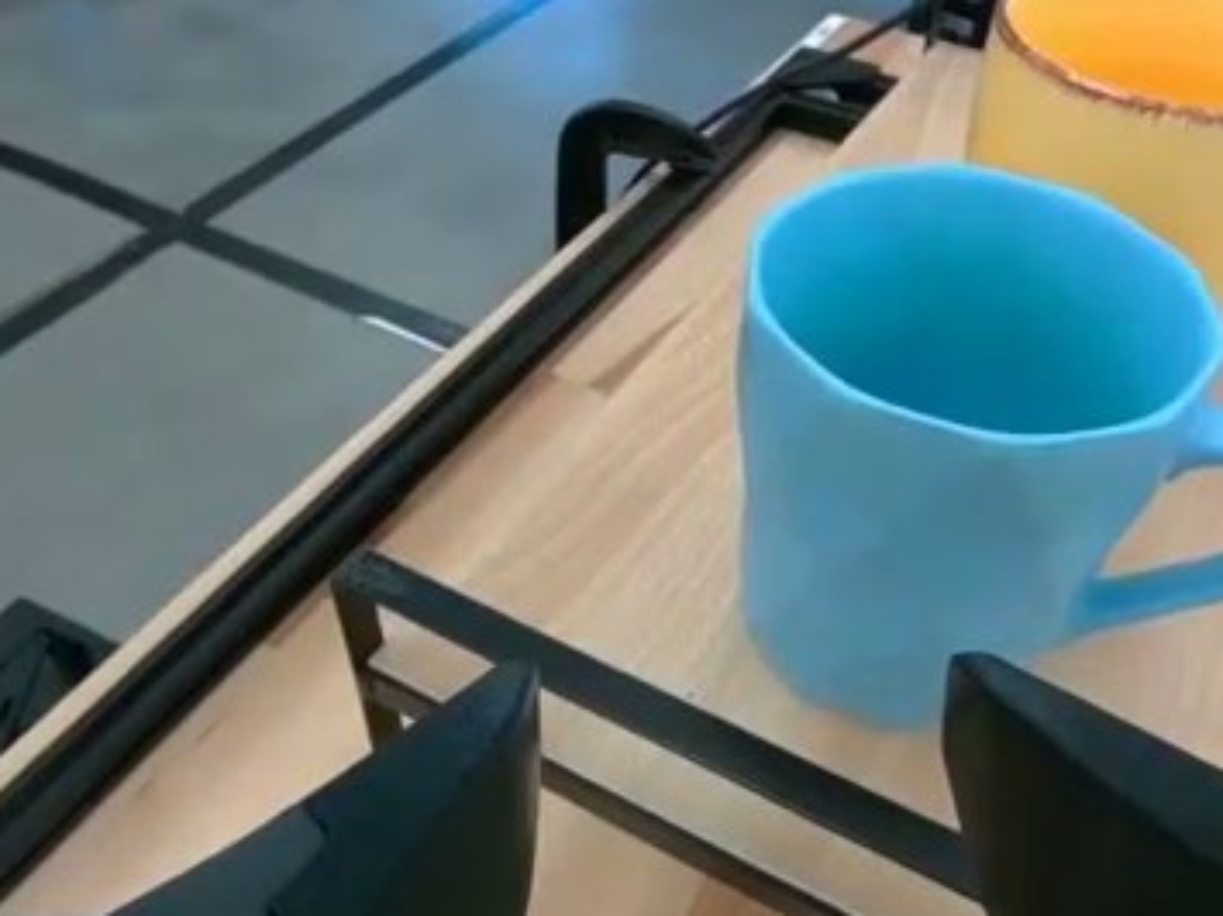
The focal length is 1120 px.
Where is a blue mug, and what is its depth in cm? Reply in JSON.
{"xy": [980, 342], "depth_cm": 24.5}
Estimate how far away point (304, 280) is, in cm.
200.1
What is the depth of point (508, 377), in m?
0.552
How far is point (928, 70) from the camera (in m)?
0.492
